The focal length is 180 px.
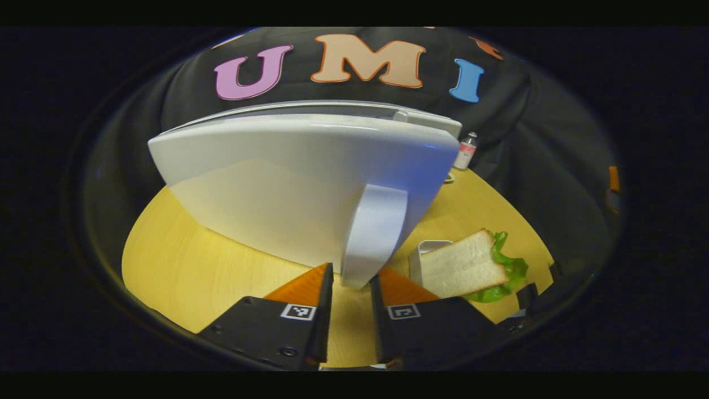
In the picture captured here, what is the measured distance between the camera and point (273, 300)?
0.080 m

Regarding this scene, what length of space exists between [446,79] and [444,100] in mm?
97

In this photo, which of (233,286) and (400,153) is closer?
(400,153)

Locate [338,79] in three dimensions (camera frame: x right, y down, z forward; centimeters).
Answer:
(-5.0, -43.6, 45.4)

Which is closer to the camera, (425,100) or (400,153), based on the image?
(400,153)

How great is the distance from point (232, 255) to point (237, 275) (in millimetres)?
44

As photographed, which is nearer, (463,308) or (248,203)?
(463,308)

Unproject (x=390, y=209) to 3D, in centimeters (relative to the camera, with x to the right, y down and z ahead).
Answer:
(2.0, 0.6, 9.6)

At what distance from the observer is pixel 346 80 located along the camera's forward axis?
1.505 ft

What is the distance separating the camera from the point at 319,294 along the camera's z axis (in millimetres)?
98

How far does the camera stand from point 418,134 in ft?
0.268

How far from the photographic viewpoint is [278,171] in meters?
0.115

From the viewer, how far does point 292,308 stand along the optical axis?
74mm

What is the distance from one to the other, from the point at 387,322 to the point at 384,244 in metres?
0.047

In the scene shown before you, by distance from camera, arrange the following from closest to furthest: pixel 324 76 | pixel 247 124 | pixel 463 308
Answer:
1. pixel 463 308
2. pixel 247 124
3. pixel 324 76

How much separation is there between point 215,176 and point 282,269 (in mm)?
176

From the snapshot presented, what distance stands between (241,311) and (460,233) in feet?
1.322

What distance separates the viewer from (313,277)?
12.2 cm

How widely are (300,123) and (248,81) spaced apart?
600 mm

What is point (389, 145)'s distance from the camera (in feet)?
0.286

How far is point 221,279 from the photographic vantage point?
0.194 meters

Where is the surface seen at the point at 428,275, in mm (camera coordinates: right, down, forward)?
(108, 125, 224)

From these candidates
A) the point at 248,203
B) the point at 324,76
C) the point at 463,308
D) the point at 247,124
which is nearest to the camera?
the point at 463,308
